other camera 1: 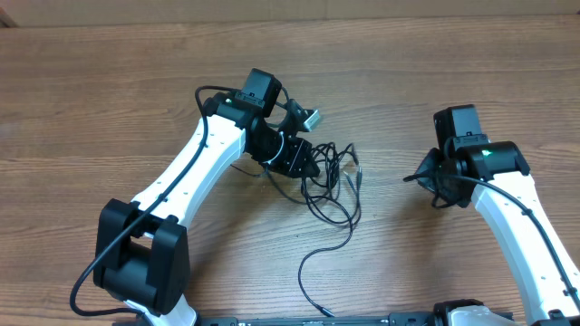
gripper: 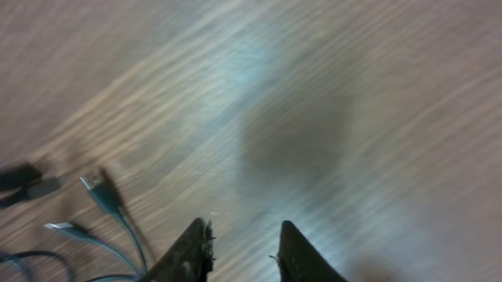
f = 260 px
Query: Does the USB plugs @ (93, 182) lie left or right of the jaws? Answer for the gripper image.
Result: Left.
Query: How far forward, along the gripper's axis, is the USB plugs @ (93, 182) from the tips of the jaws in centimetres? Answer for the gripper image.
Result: 12.1 cm.
